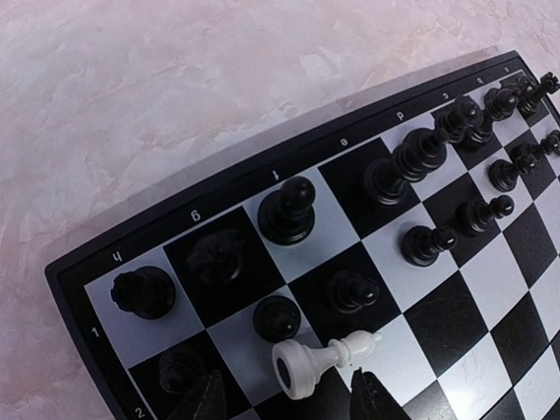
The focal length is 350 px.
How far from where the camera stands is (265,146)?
148 mm

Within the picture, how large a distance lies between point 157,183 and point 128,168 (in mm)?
15

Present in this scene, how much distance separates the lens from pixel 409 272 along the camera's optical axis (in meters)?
0.12

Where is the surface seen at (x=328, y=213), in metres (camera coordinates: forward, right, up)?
(0.125, 0.017, -0.001)

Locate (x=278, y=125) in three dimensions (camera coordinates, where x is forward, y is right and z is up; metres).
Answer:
(0.151, -0.001, 0.037)

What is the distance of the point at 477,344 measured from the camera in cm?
12.0

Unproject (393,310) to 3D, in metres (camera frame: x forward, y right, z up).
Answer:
(0.119, 0.041, -0.037)

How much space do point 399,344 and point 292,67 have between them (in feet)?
0.43

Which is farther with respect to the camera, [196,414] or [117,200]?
[117,200]

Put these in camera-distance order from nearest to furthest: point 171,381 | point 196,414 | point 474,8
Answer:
point 196,414, point 171,381, point 474,8

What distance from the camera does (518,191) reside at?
0.465 ft

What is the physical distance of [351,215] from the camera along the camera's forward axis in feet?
0.41

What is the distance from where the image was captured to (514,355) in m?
0.12

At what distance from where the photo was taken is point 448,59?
0.18 m

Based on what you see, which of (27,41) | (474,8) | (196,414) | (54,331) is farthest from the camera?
(474,8)

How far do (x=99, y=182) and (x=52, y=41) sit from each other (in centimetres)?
9.7

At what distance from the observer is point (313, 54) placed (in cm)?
16.4

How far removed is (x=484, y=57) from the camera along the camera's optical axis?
0.613ft

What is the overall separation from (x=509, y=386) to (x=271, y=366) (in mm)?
108

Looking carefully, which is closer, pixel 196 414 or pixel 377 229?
pixel 196 414

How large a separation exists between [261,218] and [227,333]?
0.04 m

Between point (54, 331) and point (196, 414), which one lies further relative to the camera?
point (54, 331)

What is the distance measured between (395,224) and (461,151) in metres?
0.05
